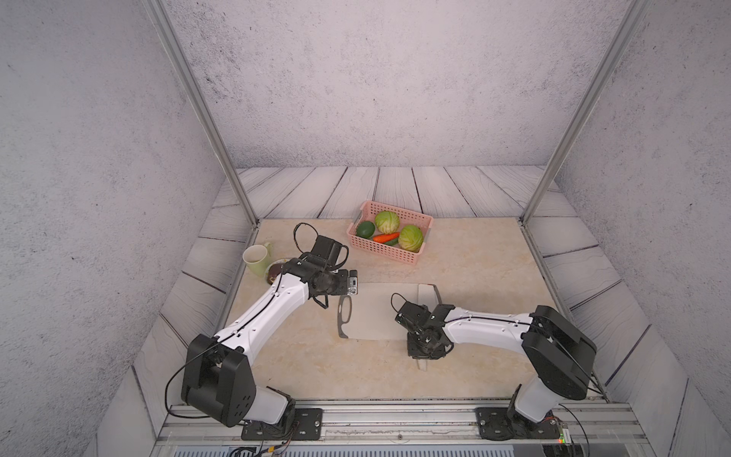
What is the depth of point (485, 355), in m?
0.86
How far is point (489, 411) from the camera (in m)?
0.76
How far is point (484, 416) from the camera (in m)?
0.75
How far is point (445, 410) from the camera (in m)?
0.78
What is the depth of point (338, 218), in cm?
126.7
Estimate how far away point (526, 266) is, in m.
1.08
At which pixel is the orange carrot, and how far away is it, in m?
(381, 239), 1.129 m
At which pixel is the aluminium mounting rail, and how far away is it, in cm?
(379, 428), 74.2 cm
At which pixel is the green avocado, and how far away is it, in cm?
(365, 229), 114.4 cm
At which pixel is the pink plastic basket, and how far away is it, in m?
(369, 210), 1.221 m
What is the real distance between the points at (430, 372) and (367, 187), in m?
0.70
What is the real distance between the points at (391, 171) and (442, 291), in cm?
48.1
